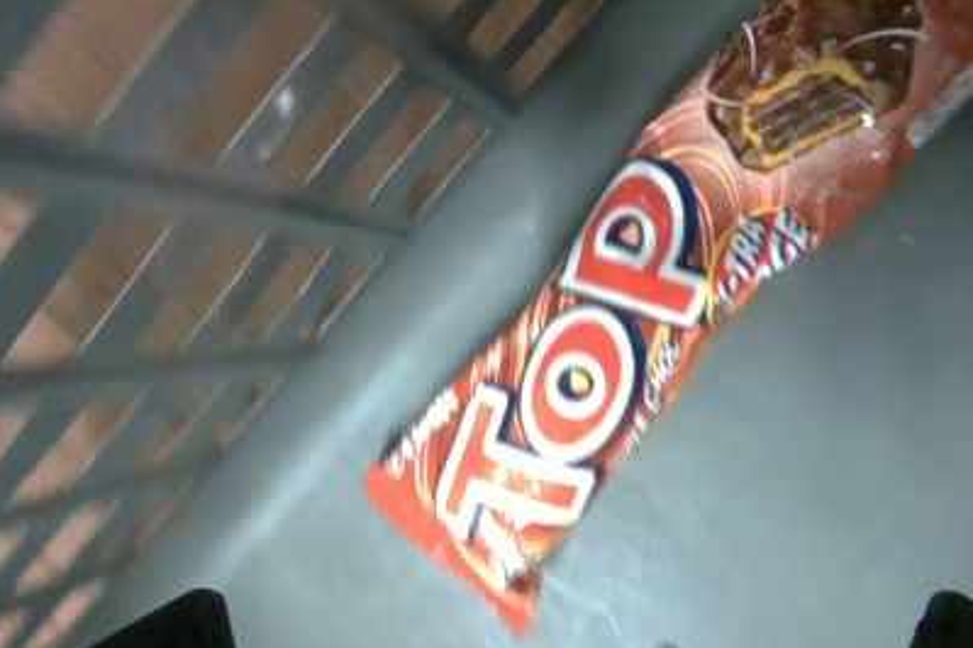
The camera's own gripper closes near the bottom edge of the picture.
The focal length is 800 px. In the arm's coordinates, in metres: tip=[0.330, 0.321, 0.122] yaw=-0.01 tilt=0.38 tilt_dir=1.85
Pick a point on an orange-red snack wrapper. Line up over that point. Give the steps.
Orange-red snack wrapper: at (891, 23)
Where the gripper would land: (603, 481)
Error right in the picture ≈ 0.056 m
Error up in the picture ≈ 0.095 m
Picture right, in the arm's axes = (cos(yaw), sin(yaw)) = (cos(-0.01), sin(-0.01)) = (1.000, -0.010)
Picture up, in the arm's axes = (-sin(yaw), cos(yaw)) = (0.010, 1.000)
Move = error right × picture right + error up × picture up = 0.056 × (1.000, -0.010) + 0.095 × (0.010, 1.000) = (0.057, 0.094) m
New position = tip + move = (0.330, 0.321) + (0.057, 0.094) = (0.387, 0.415) m
Length of the move = √(0.057² + 0.094²) = 0.110 m
Lined up before moving (within 0.02 m)? 0.110 ≥ 0.02, so no
